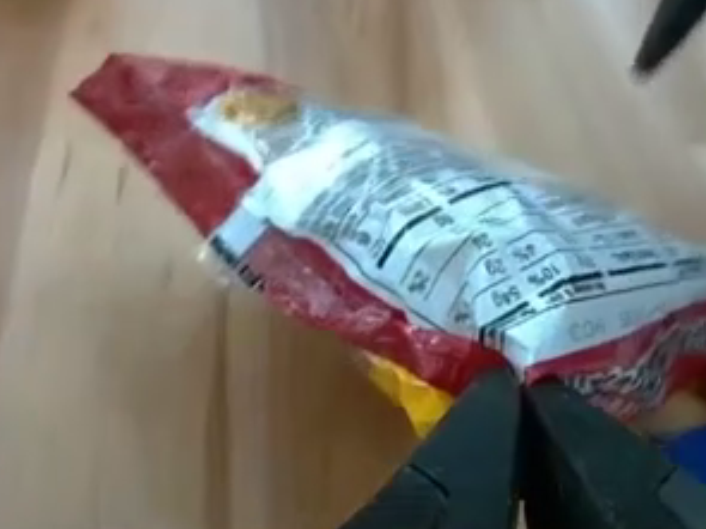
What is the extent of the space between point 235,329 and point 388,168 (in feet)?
0.201

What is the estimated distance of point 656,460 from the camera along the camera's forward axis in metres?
0.072

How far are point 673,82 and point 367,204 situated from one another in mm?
229

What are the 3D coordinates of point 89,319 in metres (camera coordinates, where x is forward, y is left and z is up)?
(0.178, 0.057, -0.012)

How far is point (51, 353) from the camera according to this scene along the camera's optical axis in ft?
0.560

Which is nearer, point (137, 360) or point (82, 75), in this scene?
point (137, 360)

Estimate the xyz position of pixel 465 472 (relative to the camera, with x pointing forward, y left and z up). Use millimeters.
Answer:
(71, -11, -19)

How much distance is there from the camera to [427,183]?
14.2cm

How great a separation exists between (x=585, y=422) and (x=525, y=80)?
22.5 cm

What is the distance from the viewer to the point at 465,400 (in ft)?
0.298

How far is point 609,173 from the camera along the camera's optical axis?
261 millimetres

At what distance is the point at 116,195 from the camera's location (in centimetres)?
20.3

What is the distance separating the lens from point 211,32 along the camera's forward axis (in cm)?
25.7

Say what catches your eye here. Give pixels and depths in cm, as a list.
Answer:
- red-edged flat plastic noodle packet [451, 276]: 12.7 cm

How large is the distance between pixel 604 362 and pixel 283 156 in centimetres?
7.1

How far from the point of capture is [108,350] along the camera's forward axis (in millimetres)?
174

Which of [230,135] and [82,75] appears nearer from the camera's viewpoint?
[230,135]

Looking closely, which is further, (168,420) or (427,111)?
(427,111)
